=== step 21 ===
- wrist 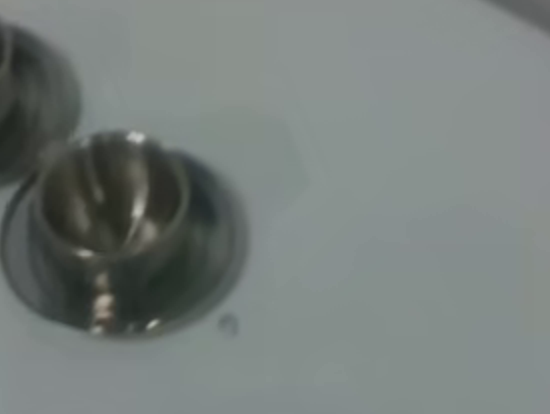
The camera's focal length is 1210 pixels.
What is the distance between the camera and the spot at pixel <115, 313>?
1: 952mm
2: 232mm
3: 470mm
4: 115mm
3
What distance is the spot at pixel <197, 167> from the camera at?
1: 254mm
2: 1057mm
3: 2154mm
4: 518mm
4
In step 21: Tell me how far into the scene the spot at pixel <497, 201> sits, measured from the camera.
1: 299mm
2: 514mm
2
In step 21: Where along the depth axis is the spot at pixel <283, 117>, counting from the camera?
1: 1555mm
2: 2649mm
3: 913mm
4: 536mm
4
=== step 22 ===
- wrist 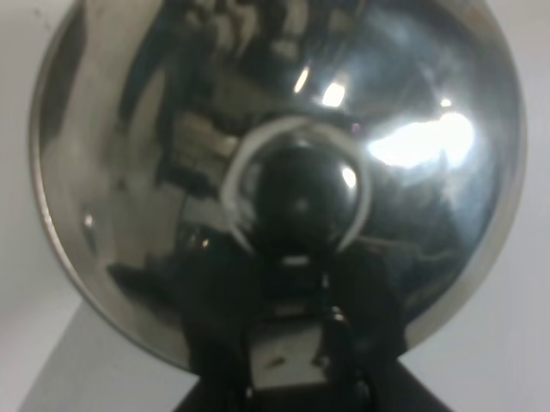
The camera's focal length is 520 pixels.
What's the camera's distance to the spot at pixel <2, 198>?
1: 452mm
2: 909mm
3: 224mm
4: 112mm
3
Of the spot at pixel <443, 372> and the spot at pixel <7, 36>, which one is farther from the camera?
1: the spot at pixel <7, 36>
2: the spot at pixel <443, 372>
2
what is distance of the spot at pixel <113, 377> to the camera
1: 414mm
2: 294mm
2
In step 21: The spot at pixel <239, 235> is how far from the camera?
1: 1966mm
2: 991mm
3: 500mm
3
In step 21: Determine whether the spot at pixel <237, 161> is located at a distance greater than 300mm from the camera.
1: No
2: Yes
2
